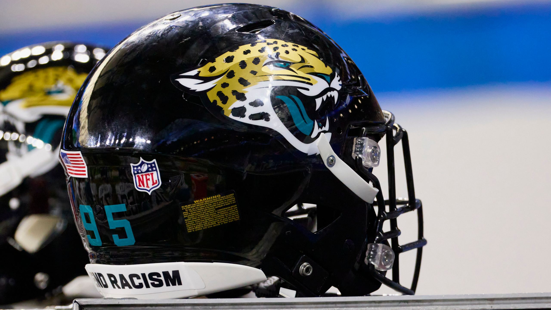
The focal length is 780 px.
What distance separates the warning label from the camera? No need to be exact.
71 centimeters
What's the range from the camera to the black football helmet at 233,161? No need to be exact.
70 centimeters
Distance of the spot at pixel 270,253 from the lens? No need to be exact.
73 centimeters
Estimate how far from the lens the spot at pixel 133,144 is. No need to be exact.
70 centimeters
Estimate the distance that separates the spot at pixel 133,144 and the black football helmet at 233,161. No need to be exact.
9 centimeters
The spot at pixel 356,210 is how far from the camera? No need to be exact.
77 centimeters
